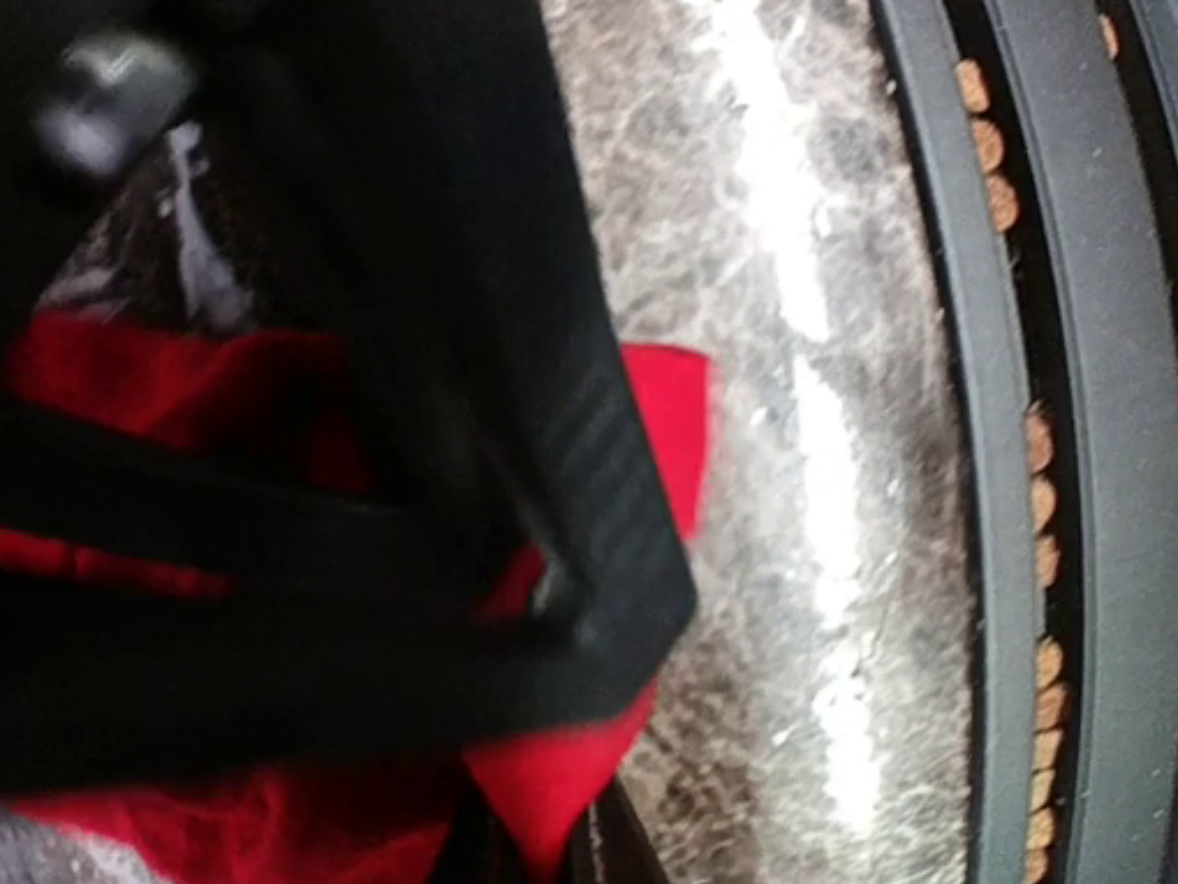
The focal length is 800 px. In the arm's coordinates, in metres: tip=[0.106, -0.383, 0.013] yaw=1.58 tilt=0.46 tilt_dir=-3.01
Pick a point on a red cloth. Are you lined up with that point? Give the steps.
Red cloth: at (292, 834)
Where the gripper would land: (544, 789)
Gap right in the picture ≈ -0.034 m
Gap up in the picture ≈ -0.010 m
Picture right, in the arm's axes = (cos(yaw), sin(yaw)) = (cos(1.58), sin(1.58)) = (-0.009, 1.000)
Picture up, in the arm's axes = (-sin(yaw), cos(yaw)) = (-1.000, -0.009)
Move = gap right × picture right + gap up × picture up = -0.034 × (-0.009, 1.000) + (-0.010) × (-1.000, -0.009) = (0.010, -0.034) m
New position = tip + move = (0.106, -0.383) + (0.010, -0.034) = (0.116, -0.417) m
Length of the move = √(0.010² + (-0.034)²) = 0.035 m
Lined up (within 0.02 m)? 0.035 ≥ 0.02, so no
